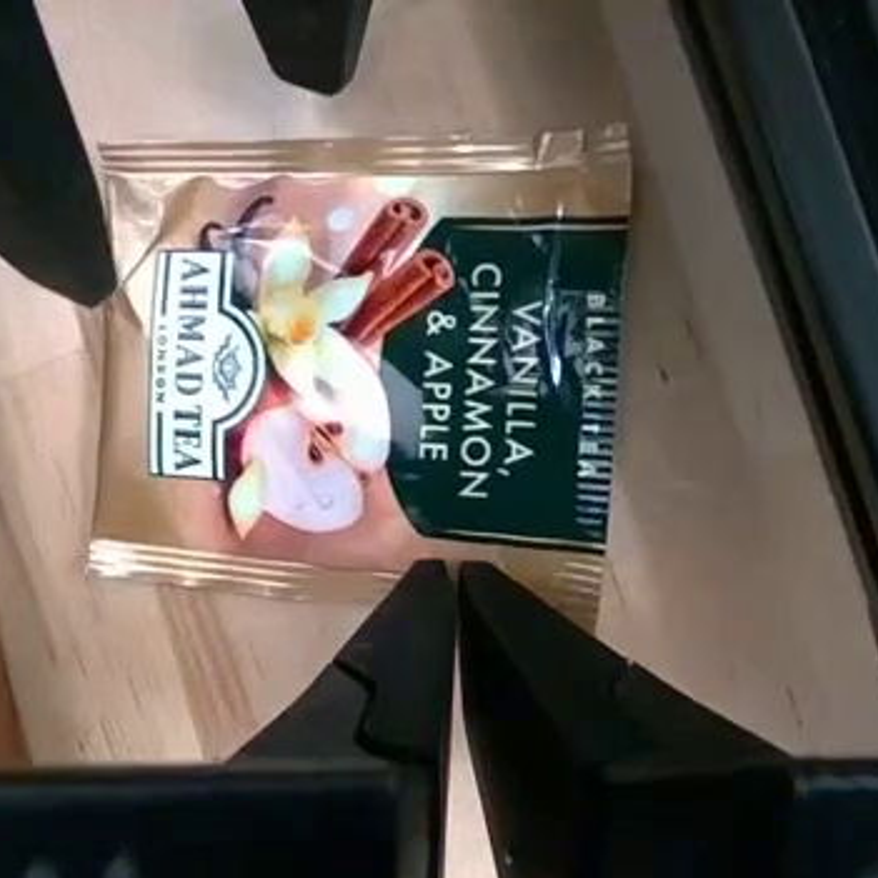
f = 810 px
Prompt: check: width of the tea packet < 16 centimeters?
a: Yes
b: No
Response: a: Yes

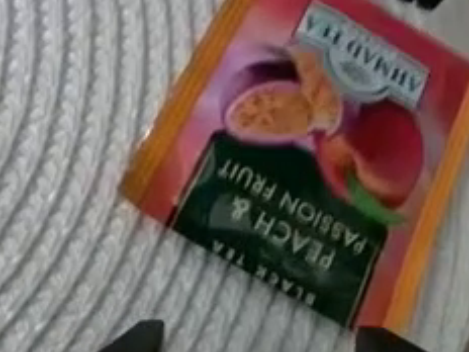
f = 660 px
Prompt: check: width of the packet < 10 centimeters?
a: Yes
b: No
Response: a: Yes

